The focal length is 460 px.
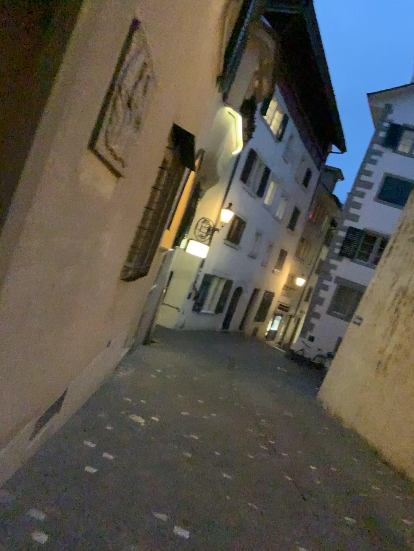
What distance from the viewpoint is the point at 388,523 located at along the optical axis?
4543mm

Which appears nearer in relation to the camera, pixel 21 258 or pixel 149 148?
pixel 21 258

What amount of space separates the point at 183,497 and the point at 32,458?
1169 mm

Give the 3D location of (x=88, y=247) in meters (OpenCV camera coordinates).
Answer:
(-0.70, -0.13, 2.73)

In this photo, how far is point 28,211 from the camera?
1581 mm

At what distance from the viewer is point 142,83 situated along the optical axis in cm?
246

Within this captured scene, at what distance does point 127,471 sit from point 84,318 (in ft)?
4.05

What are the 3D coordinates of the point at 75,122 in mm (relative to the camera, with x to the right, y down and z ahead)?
(-504, -567, 1771)

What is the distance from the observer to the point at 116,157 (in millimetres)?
2447

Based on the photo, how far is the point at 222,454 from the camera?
4930mm

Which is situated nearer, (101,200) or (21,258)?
(21,258)

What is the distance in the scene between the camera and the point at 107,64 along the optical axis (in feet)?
6.09

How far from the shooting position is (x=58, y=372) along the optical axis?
3.22 m

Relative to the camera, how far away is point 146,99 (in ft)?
9.16

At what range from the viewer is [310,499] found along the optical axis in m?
4.56

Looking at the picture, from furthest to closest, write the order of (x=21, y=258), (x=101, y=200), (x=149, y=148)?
(x=149, y=148)
(x=101, y=200)
(x=21, y=258)

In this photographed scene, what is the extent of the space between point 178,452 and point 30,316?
114 inches

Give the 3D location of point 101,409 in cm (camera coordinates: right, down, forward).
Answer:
(-108, 144, 475)

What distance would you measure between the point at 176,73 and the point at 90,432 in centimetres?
307

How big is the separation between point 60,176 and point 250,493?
3.47 m

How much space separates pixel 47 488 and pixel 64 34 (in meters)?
2.53

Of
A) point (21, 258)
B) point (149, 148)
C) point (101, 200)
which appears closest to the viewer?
point (21, 258)
